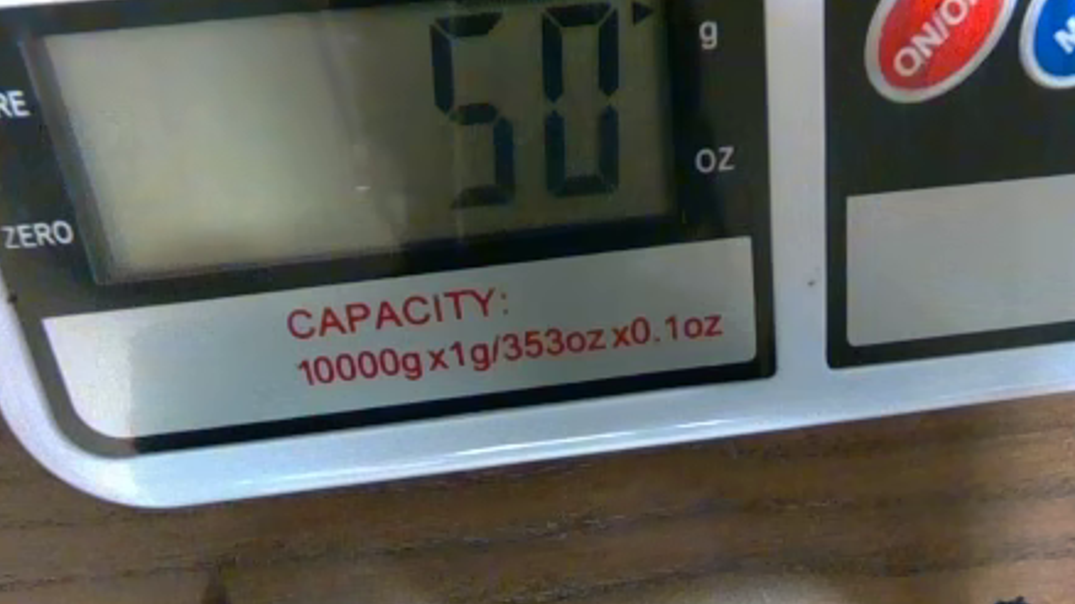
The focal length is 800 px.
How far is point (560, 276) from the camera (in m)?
0.075
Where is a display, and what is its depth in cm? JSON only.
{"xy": [293, 136], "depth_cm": 6.8}
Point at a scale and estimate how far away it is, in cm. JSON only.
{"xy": [396, 214], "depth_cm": 7.1}
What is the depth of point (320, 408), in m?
0.076
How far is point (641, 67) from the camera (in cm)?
7.0
